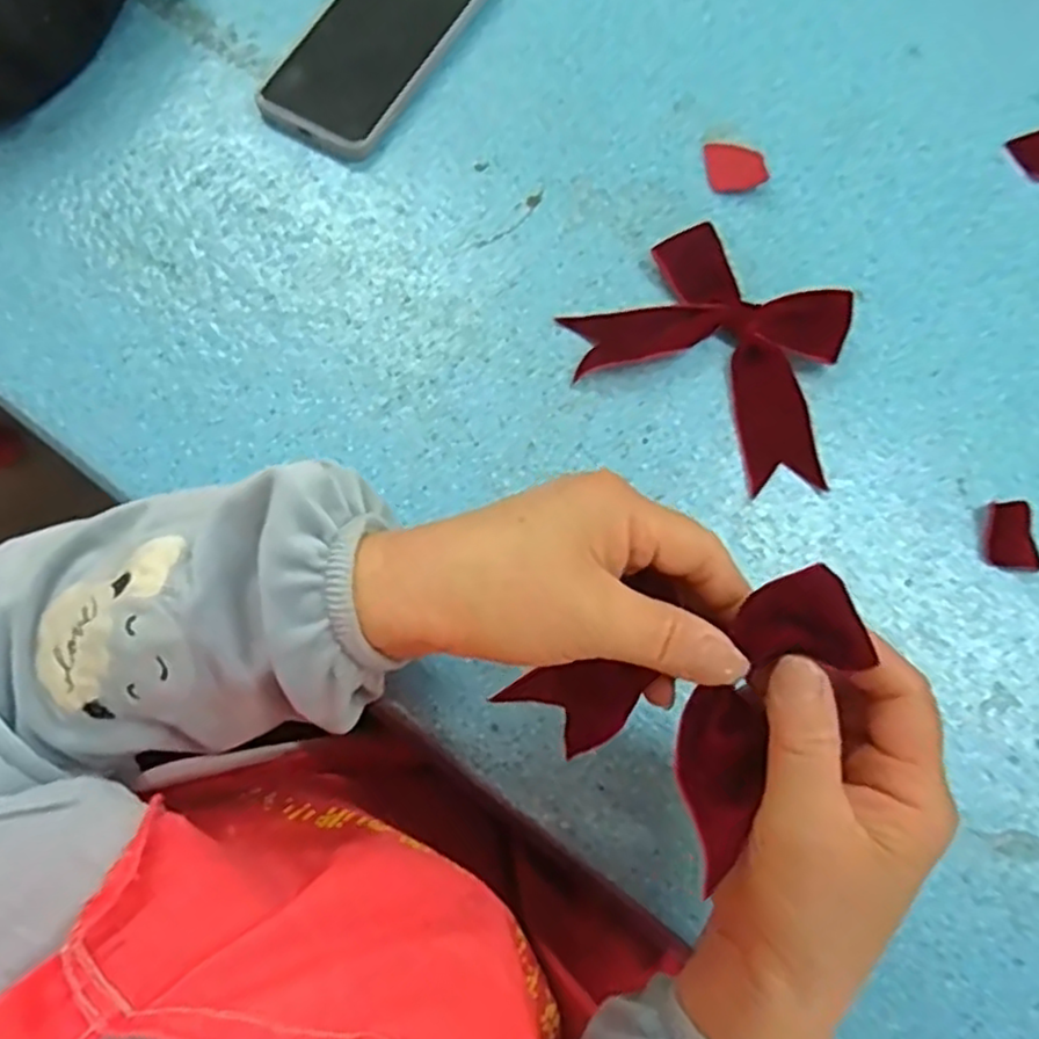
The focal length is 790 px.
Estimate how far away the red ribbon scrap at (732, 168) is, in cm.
46.0
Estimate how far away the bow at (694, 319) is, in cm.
41.7
